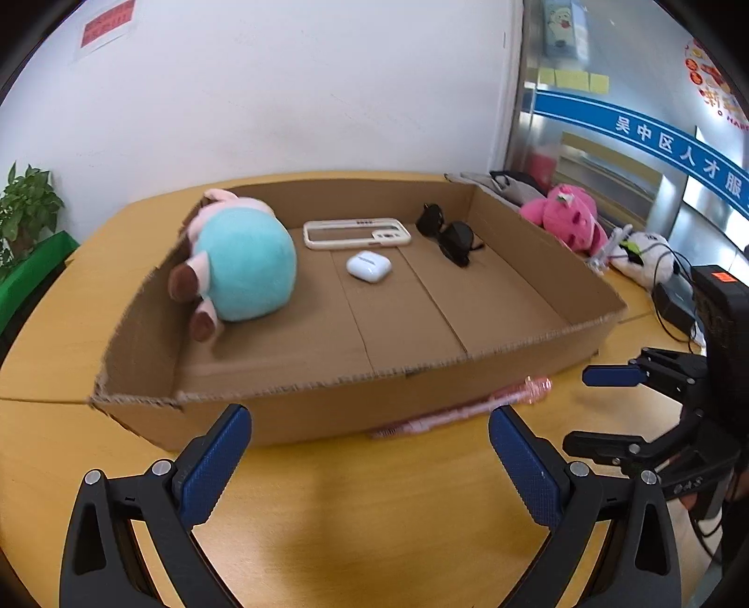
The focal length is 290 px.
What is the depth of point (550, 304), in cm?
32.4
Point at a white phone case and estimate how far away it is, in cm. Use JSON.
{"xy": [356, 233], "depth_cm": 40.2}
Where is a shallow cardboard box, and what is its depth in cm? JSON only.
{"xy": [356, 398], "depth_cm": 13.9}
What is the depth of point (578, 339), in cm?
18.4
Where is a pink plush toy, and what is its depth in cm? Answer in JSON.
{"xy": [569, 218], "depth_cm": 44.8}
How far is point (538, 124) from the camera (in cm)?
74.1
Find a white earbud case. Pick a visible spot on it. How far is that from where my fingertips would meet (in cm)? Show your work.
Where the fingertips would meet: at (369, 396), depth ≈ 13.1 cm
White earbud case: at (369, 267), depth ≈ 31.4 cm
Forward = object depth - fingertip depth = 31.4 - 13.1 = 18.3 cm
Right of the fingertips ≈ -0.1 cm
Down from the fingertips ≈ -9.5 cm
Total distance = √(forward² + right² + down²) = √(18.3² + (-0.1)² + (-9.5)²) = 20.6 cm
